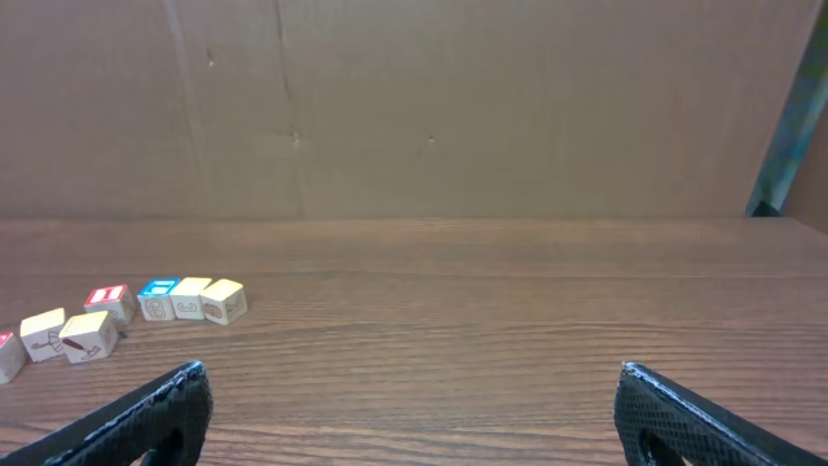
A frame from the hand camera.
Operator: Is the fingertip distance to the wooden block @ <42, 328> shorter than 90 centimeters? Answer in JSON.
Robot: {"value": true}
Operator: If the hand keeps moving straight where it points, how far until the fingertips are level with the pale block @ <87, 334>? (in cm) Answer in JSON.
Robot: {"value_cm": 21.3}
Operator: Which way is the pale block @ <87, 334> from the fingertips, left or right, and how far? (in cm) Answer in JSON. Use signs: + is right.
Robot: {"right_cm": -27.7}
